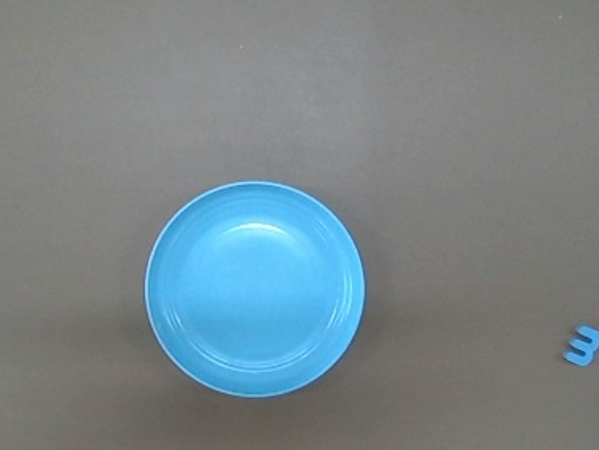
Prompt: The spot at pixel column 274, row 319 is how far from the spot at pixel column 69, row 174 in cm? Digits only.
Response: 23.3

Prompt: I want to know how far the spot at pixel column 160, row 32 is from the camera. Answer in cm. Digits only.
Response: 55.8

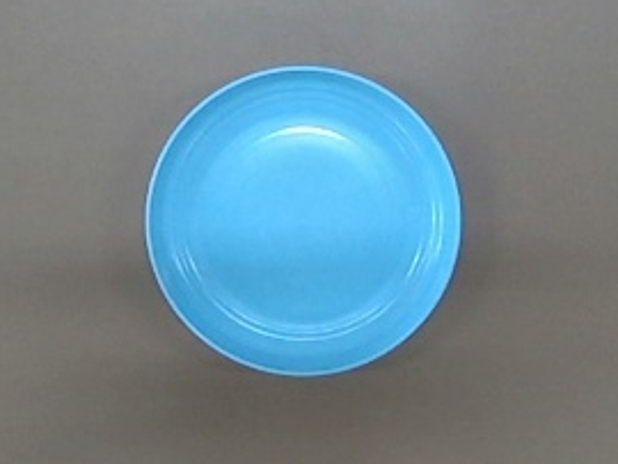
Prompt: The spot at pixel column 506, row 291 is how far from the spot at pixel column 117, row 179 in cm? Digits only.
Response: 26.6

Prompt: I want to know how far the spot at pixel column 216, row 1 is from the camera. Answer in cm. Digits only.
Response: 55.6

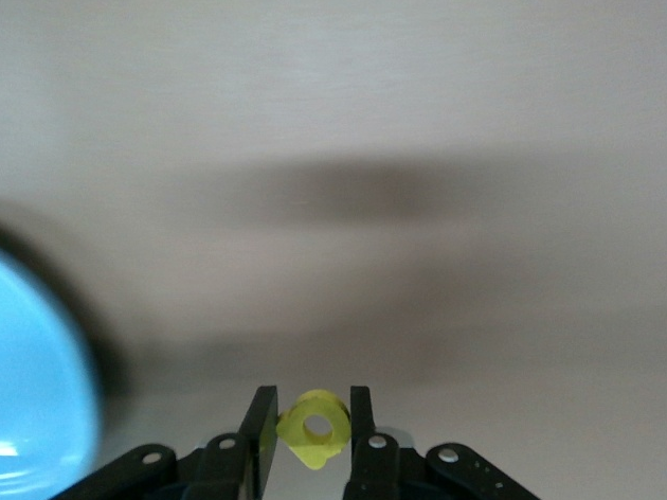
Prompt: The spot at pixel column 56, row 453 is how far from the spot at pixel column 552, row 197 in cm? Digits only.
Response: 30.0

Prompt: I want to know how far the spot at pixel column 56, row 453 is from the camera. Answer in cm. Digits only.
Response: 23.5

